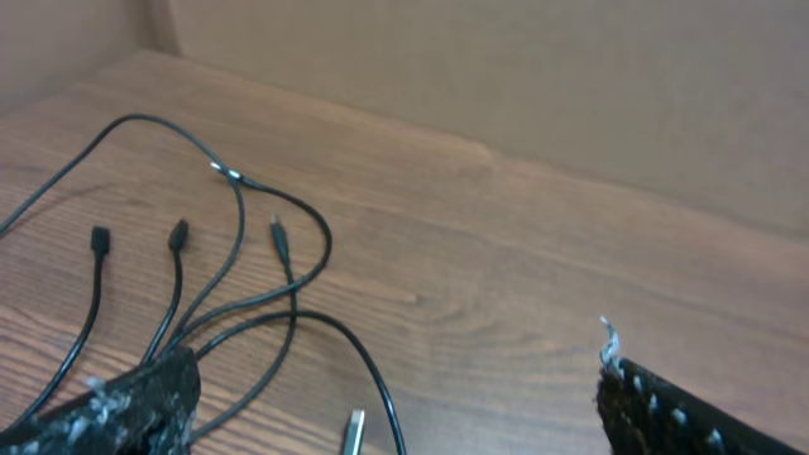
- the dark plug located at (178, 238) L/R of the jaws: Left.
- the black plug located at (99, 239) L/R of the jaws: Left.
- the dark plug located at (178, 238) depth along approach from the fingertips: 9.0 inches.
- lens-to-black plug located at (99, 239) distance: 12.8 inches.
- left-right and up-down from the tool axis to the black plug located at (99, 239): 9.7 inches to the left, 3.1 inches down.
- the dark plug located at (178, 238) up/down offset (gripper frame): 3.3 inches down.
